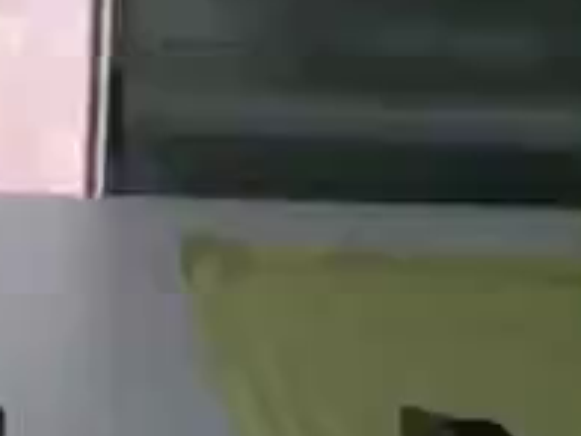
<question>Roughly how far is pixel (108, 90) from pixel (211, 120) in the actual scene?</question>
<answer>16.8 cm.</answer>
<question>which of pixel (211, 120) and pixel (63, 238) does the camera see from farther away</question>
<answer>Pixel (211, 120).</answer>
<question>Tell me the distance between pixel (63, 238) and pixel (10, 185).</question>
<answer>125.8 cm.</answer>
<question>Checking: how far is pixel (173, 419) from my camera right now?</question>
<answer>41.9 cm.</answer>
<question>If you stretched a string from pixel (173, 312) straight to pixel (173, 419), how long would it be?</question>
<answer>10.8 cm.</answer>
